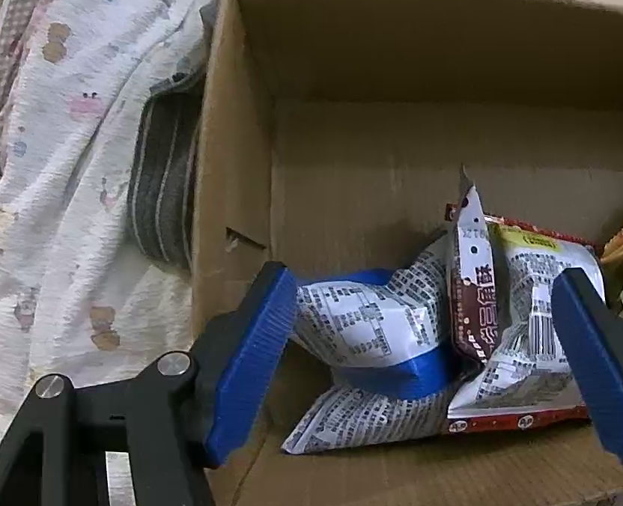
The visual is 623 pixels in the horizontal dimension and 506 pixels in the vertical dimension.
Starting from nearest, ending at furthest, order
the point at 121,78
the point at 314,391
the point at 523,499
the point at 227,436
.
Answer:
1. the point at 227,436
2. the point at 523,499
3. the point at 314,391
4. the point at 121,78

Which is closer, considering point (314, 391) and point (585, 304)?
point (585, 304)

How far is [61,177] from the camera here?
27.3 centimetres

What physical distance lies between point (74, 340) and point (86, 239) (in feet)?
0.200

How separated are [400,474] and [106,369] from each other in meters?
0.171

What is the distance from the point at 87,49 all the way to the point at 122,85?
3.8cm

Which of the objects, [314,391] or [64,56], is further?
[64,56]

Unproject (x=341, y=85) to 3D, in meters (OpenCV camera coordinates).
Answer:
(0.013, -0.082, 0.217)

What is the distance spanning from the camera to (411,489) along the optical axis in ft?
0.502

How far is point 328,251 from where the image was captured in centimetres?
23.6

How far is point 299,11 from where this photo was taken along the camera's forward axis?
0.507ft

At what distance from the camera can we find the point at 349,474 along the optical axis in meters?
0.169

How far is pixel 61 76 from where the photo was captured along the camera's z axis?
270 millimetres

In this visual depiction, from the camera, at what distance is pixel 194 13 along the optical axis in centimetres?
32.1

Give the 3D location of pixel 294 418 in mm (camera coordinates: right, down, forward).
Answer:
(-12, 83, 221)

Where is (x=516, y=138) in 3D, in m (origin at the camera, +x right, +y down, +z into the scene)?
(0.112, -0.061, 0.230)

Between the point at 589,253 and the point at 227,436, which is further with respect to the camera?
the point at 589,253

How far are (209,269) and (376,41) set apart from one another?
11.2 centimetres

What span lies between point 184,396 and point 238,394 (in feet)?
0.036

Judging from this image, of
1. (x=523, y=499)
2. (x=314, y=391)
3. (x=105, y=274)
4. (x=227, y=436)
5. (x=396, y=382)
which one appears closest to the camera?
(x=227, y=436)

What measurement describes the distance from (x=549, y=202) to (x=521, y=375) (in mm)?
116

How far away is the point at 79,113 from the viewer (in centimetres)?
27.7

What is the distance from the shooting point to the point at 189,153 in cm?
23.5
